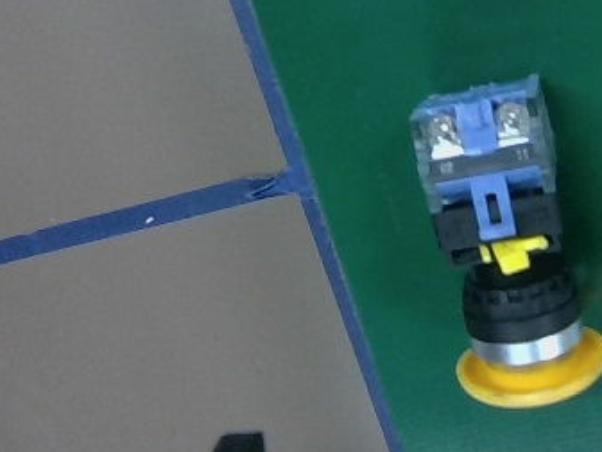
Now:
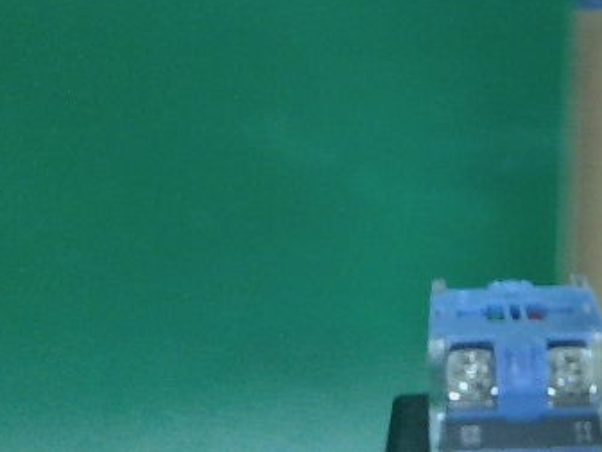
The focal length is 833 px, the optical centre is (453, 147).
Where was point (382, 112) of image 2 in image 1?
out of view
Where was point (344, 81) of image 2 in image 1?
out of view
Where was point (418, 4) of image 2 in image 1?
out of view
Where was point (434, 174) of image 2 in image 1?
out of view
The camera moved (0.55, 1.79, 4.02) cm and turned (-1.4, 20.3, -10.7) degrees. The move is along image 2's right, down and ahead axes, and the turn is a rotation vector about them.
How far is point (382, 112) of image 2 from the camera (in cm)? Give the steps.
Same point in image 1: out of view, so can't triangulate
Depth by eye ≈ 17.8 cm
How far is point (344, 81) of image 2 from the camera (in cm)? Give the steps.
Same point in image 1: out of view, so can't triangulate
Depth by eye ≈ 17.6 cm
